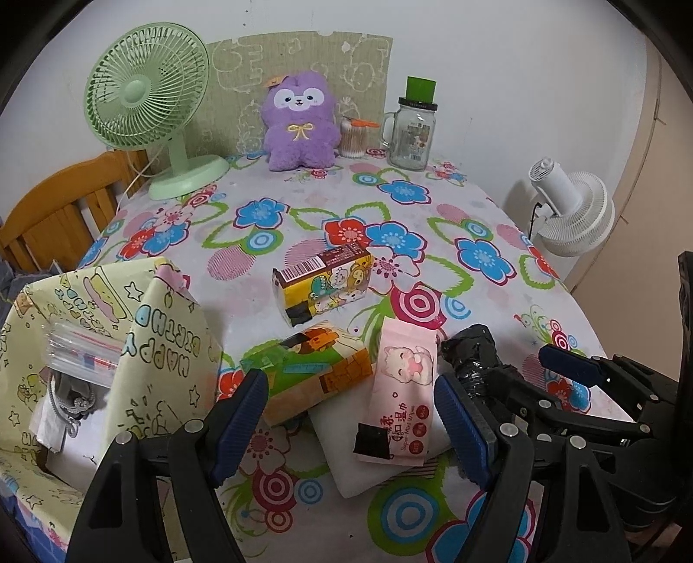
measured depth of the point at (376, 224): 317 millimetres
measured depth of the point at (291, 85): 371 millimetres
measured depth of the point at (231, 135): 462 millimetres
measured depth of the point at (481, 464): 63 millimetres
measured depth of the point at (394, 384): 149 millimetres
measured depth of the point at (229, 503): 119 millimetres
